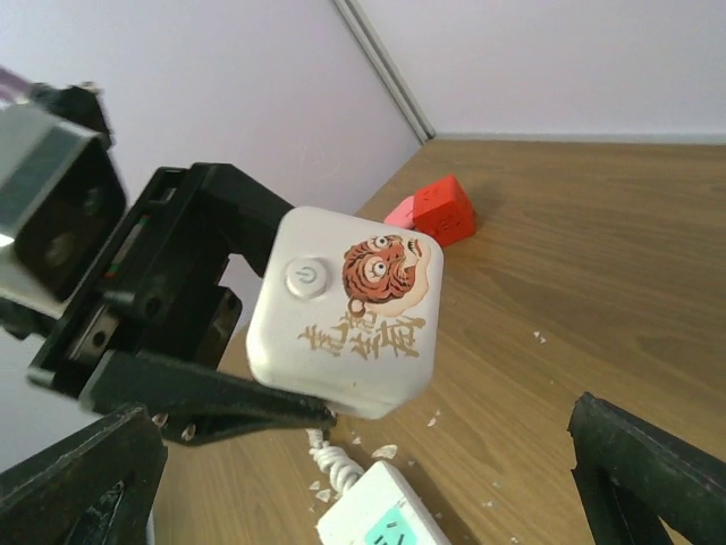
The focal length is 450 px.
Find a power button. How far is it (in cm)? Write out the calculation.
Position in the image: (306, 275)
Edge pixels: (286, 278), (326, 278)
Size in the image = 326 - 286 = 40 px
Actual size: about 1.2 cm
Distance = focal length * actual size / size in the image = 450 * 1.2 / 40 = 13.5 cm
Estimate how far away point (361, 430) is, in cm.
44.3
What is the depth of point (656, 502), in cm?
6.7
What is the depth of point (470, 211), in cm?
55.8
